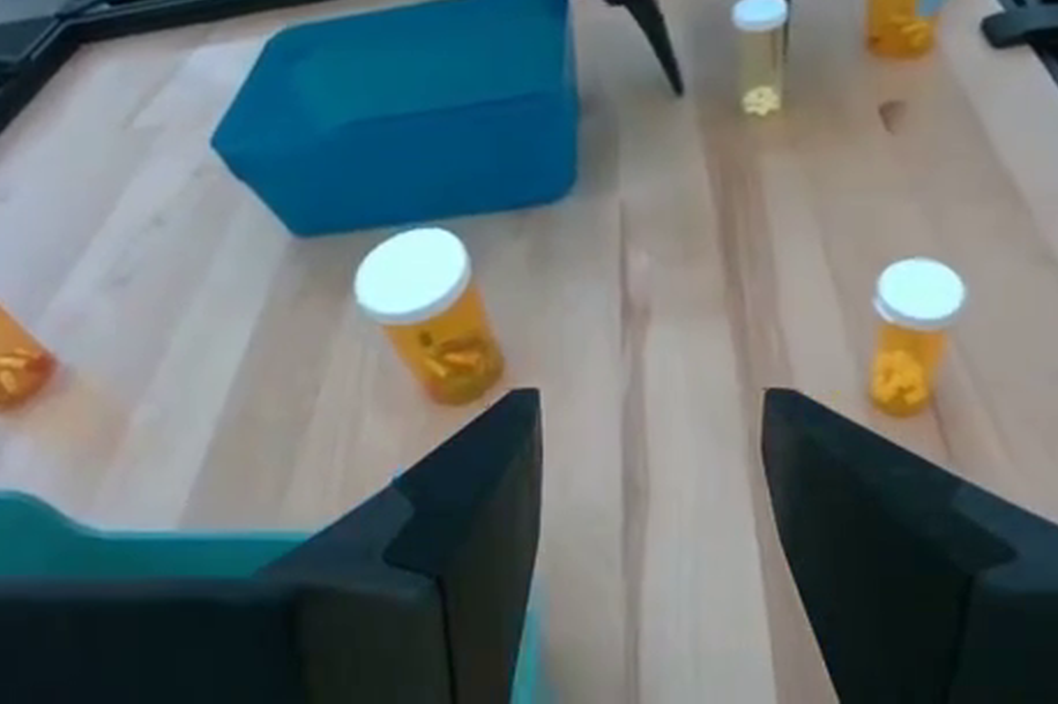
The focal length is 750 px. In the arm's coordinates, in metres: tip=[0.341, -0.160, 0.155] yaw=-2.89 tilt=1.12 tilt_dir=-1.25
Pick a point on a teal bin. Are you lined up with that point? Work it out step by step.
Teal bin: pixel (5, 538)
Going straight down, the gripper lands: below the image
Offset right in the image ~ -0.214 m
Offset up in the image ~ 0.046 m
Image right, in the arm's axes = (cos(yaw), sin(yaw)) = (cos(-2.89), sin(-2.89)) = (-0.969, -0.249)
Image up, in the arm's axes = (-sin(yaw), cos(yaw)) = (0.249, -0.969)
Move = offset right * image right + offset up * image up = -0.214 * (-0.969, -0.249) + 0.046 * (0.249, -0.969) = (0.219, 0.009) m
Goal = tip + move = (0.341, -0.160) + (0.219, 0.009) = (0.560, -0.151) m
Length of the move = sqrt(0.219**2 + 0.009**2) = 0.219 m
Lined up (within 0.02 m)? 0.219 >= 0.02, so no
